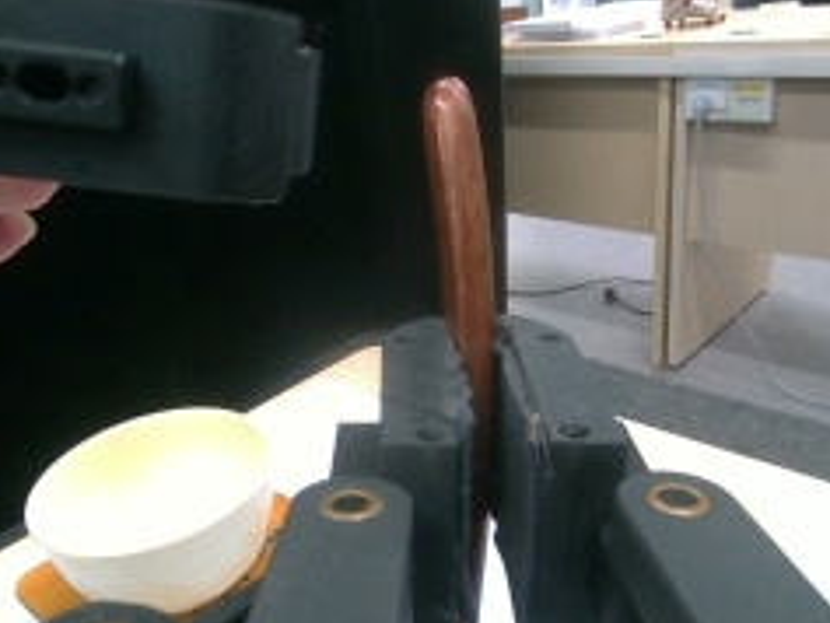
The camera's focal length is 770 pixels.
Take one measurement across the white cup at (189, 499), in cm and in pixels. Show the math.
True size ≈ 11.1 cm
Edge pixels: (56, 566), (269, 460)
Size in the image = sqrt((269 - 56)^2 + (566 - 460)^2) = 238 px
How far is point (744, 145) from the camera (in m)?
1.515
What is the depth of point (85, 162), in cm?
9.9
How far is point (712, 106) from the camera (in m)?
1.519
